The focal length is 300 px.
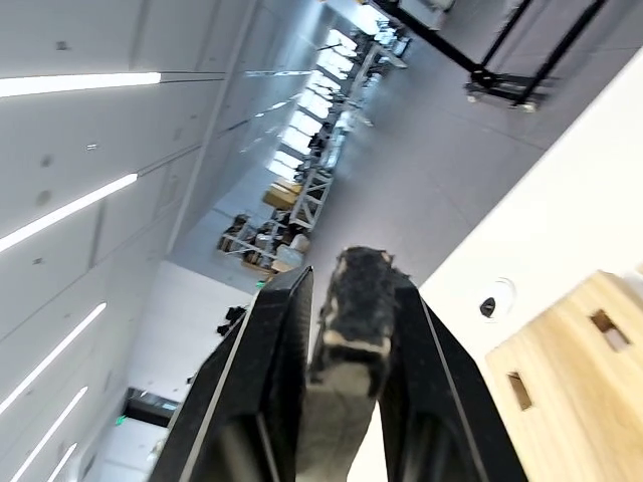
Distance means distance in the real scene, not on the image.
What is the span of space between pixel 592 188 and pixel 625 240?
7.7cm

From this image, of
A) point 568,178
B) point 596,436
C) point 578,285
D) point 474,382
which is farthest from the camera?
point 568,178

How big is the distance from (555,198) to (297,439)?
0.400 meters

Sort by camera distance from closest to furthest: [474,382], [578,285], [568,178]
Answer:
[474,382]
[578,285]
[568,178]

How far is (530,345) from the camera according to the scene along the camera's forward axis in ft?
0.902

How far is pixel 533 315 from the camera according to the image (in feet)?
1.029

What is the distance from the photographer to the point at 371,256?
0.077 metres

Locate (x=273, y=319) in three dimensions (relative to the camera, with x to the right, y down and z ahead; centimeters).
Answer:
(-1.3, 1.4, 6.6)

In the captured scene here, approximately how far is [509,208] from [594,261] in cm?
14.9

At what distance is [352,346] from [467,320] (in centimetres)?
37.7

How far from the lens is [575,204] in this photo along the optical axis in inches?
12.77

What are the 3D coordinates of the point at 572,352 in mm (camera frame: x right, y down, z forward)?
(188, 77, 241)

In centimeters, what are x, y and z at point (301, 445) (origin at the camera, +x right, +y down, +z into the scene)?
(-0.7, 4.4, 7.1)

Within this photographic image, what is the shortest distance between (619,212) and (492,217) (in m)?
0.163

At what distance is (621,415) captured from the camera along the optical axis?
0.195 metres

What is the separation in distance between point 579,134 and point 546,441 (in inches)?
13.26

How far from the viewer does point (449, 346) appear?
2.50 inches

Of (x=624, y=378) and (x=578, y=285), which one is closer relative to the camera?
(x=624, y=378)

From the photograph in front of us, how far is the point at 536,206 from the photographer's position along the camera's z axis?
1.221ft

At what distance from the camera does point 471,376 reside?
6.0cm

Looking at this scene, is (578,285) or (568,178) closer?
(578,285)

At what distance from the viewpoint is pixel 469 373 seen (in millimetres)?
60

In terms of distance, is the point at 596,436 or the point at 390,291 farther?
the point at 596,436
